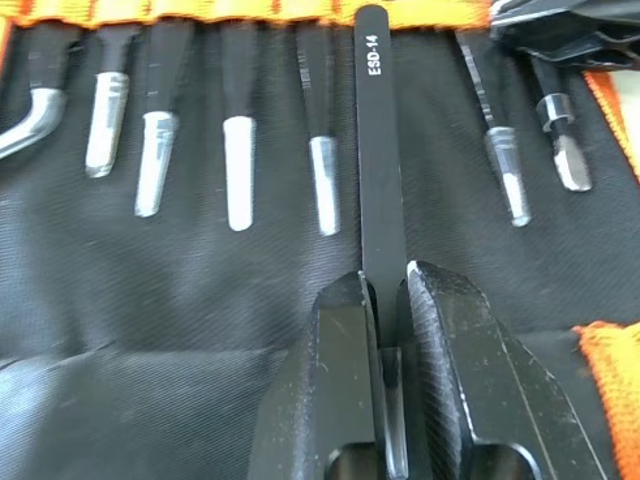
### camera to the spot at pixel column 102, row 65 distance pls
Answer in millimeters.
125 millimeters

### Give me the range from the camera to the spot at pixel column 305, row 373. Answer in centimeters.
6.7 centimeters

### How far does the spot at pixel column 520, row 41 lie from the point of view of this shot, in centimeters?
12.9 centimeters

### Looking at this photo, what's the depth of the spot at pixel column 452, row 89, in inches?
5.1 inches

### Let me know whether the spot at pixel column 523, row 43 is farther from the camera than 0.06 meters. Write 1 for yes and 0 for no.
1

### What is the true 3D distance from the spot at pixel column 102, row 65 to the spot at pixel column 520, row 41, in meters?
0.105 meters

